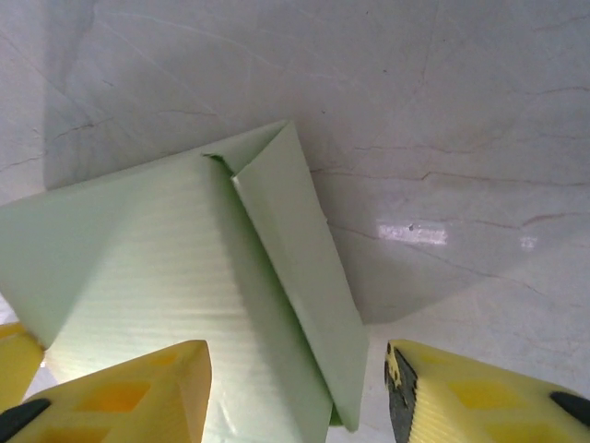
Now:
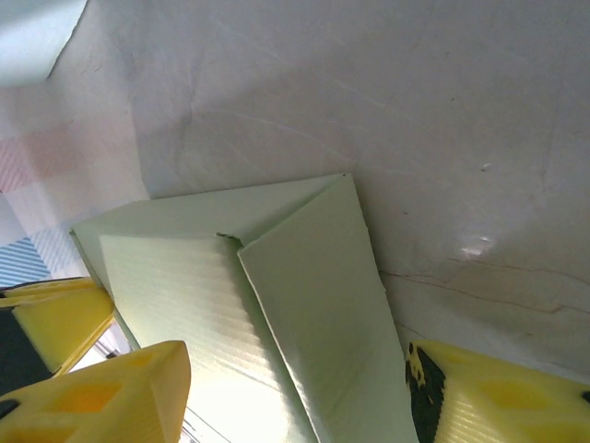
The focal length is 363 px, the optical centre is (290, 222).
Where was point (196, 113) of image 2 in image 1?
[101, 18]
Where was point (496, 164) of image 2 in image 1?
[394, 65]
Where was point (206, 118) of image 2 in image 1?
[115, 23]
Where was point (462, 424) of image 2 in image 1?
on the gripper
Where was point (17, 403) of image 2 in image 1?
on the gripper
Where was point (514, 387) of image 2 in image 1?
on the gripper
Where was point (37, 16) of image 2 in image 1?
out of view
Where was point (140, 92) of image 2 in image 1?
out of view
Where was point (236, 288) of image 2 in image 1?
[197, 161]
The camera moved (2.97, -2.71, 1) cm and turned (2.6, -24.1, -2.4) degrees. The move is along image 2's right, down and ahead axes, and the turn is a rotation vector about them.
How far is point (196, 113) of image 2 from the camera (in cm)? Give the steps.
Same point in image 1: (101, 18)
Lens distortion: small
With the camera's turn undone = (101, 18) rotated by (-2.6, 24.1, 2.4) degrees = (277, 56)
Shift in x = 277 - 196 = 81 px
Pixels from centre = 277 - 290 = -13 px
Depth = (focal length * move right - pixels from centre * move ahead) / shift = (363 * 2.97 - (-13) * 1) / 81 = (1078.11 - (-13)) / 81 = 1091.11 / 81 = 13.5 cm
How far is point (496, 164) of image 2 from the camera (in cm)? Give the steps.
Same point in image 1: (394, 65)
Lens distortion: small
With the camera's turn undone = (394, 65) rotated by (-2.6, 24.1, 2.4) degrees = (599, 56)
Shift in y = 56 - 164 = -108 px
Pixels from centre = 56 - 222 = -166 px
Depth = (focal length * move down - pixels from centre * move ahead) / shift = (363 * (-2.71) - (-166) * 1) / (-108) = (-983.73 - (-166)) / (-108) = -817.73 / (-108) = 7.6 cm
